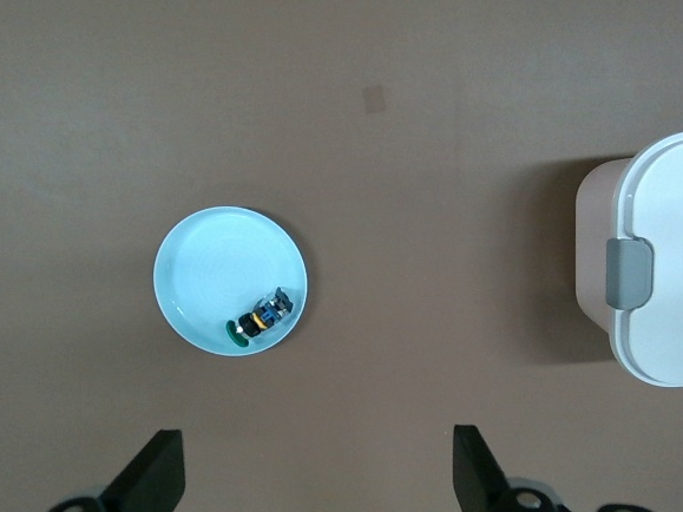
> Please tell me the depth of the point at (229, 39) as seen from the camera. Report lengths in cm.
52.2 cm
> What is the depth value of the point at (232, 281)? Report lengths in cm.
56.8 cm
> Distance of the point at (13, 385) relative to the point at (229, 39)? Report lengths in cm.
52.2 cm
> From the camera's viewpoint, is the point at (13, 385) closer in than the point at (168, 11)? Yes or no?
no
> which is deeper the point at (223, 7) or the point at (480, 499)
the point at (223, 7)
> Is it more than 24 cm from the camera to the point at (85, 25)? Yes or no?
yes
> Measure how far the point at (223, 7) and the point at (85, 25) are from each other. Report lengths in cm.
15.9 cm
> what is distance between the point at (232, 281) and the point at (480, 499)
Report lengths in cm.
48.4 cm
